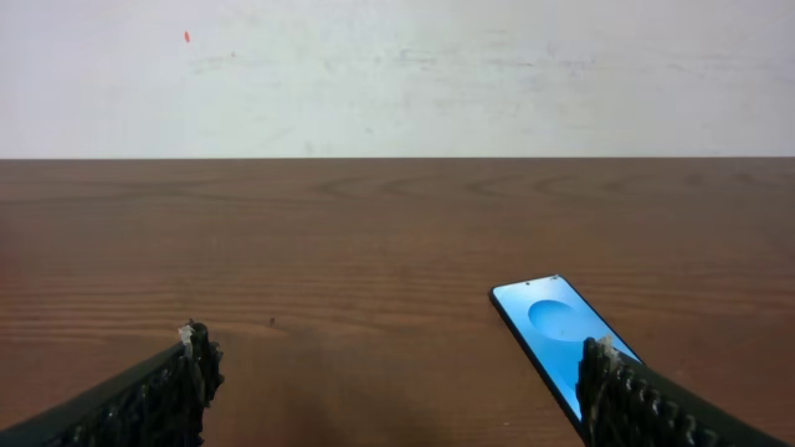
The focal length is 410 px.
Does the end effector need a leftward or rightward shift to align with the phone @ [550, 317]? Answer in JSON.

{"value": "right"}

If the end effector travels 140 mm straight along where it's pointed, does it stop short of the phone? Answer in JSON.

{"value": true}

